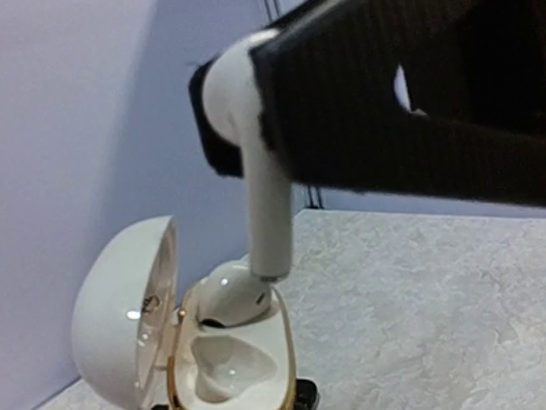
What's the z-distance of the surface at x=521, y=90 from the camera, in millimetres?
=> ~86 mm
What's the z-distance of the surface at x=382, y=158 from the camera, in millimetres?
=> ~52 mm
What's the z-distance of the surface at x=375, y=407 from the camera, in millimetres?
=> ~480 mm
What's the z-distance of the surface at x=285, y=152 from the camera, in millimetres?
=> ~49 mm
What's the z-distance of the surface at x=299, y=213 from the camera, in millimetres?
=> ~1053 mm
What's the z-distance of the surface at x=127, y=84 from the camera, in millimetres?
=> ~701 mm
